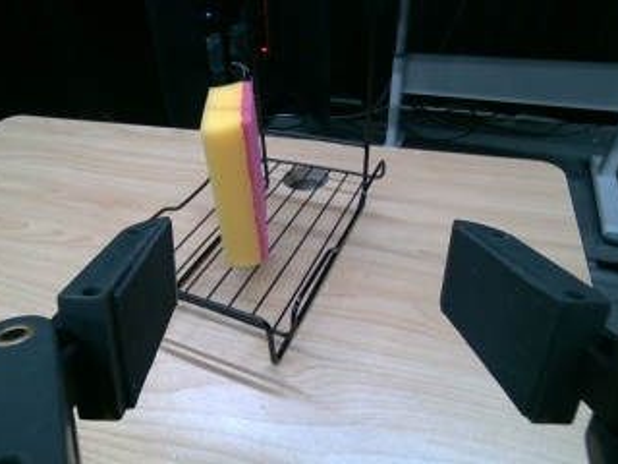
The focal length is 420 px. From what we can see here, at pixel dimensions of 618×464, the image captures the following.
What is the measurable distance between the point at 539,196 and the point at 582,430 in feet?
0.753

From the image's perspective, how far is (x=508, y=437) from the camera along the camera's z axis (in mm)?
237

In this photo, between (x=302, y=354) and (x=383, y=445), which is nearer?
(x=383, y=445)

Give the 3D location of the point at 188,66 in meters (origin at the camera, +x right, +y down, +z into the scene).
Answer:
(-0.417, -0.569, 1.413)

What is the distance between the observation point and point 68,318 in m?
0.064

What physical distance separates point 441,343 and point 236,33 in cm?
184.8

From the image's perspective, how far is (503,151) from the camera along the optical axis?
5.689 ft

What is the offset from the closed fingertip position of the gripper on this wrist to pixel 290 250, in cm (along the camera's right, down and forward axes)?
(-1.6, 1.0, 25.4)

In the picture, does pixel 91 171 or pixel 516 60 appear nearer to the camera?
pixel 91 171

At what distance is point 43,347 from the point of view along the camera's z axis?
0.190ft

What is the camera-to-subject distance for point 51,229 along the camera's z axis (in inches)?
16.05

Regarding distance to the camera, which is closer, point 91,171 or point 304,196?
point 304,196

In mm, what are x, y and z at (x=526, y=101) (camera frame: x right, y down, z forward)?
(749, -453, 1513)

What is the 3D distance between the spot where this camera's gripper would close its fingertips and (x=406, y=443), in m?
0.173

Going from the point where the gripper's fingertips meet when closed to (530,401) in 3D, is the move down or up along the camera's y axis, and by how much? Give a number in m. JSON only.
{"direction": "down", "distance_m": 0.023}

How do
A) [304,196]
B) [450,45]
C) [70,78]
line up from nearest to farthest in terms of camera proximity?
[304,196], [70,78], [450,45]

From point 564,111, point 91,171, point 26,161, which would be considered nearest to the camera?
point 91,171

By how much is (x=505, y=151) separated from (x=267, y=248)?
1.679 m

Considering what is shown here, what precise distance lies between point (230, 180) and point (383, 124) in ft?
5.827

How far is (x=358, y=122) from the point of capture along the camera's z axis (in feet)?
6.527

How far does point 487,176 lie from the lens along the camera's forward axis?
0.438 meters

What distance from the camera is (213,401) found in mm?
258

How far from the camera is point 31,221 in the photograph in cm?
42.2

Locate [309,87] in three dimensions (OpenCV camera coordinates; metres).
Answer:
(0.000, -0.596, 1.742)

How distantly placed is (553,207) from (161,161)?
421mm

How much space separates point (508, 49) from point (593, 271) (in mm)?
854

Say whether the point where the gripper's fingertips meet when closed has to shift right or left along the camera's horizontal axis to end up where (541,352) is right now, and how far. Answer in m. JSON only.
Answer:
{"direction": "right", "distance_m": 0.039}
